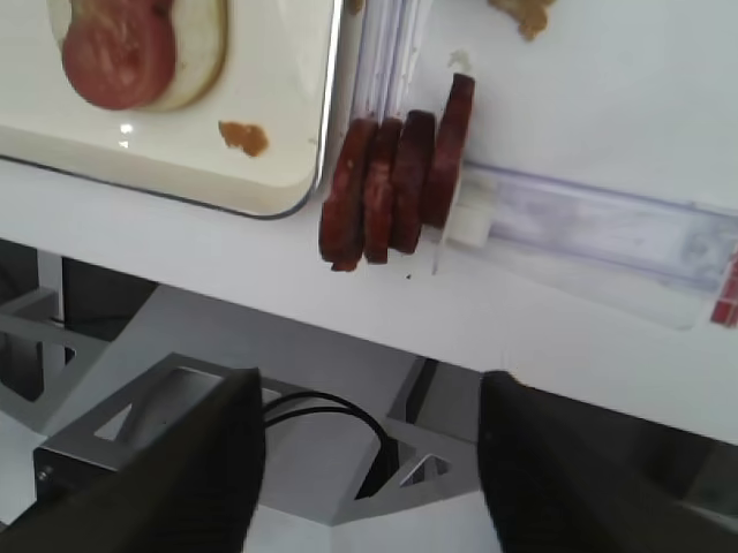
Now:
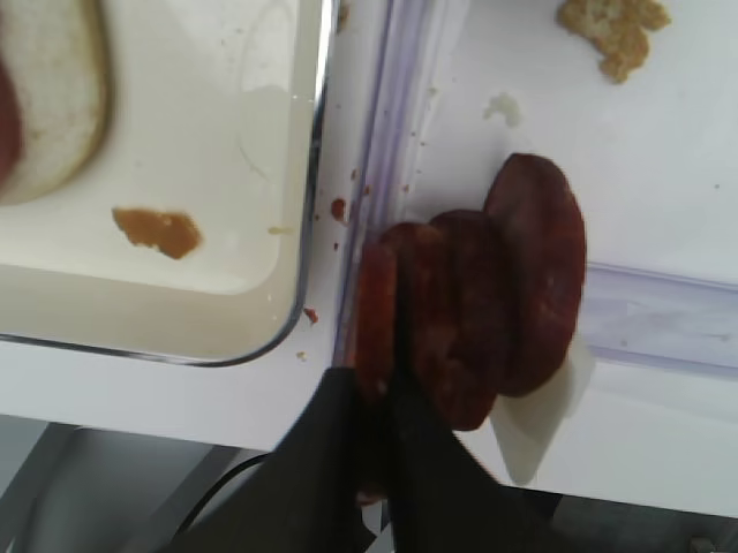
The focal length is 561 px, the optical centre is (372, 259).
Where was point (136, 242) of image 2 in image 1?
[229, 144]
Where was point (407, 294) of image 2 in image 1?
[368, 144]
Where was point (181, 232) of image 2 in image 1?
[256, 138]
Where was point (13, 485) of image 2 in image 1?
[124, 388]
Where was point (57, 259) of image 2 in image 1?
[183, 156]
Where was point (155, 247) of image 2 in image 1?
[240, 147]
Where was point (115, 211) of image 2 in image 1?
[220, 122]
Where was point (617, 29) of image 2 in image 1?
[523, 4]
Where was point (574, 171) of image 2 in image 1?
[507, 103]
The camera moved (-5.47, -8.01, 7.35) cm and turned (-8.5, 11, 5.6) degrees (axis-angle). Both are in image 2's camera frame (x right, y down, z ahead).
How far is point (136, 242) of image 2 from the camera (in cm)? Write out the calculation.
In image 1: (229, 144)
Lens distortion: small
Without the rotation = (229, 144) rotated by (8.5, -11, -5.6) degrees = (81, 64)
Parallax in y = 64 - 242 = -178 px
Pixels from centre = 64 - 259 = -195 px
Depth = (focal length * move down - pixels from centre * move ahead) / parallax = (561 * (-8.01) - (-195) * 7.35) / (-178) = (-4493.61 - (-1433.25)) / (-178) = -3060.36 / (-178) = 17.2 cm
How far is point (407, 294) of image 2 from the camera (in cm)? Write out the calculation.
In image 1: (368, 144)
Lens distortion: small
Without the rotation = (368, 144) rotated by (8.5, -11, -5.6) degrees = (240, 57)
Parallax in y = 57 - 294 = -237 px
Pixels from centre = 57 - 259 = -202 px
Depth = (focal length * move down - pixels from centre * move ahead) / parallax = (561 * (-8.01) - (-202) * 7.35) / (-237) = (-4493.61 - (-1484.7)) / (-237) = -3008.91 / (-237) = 12.7 cm
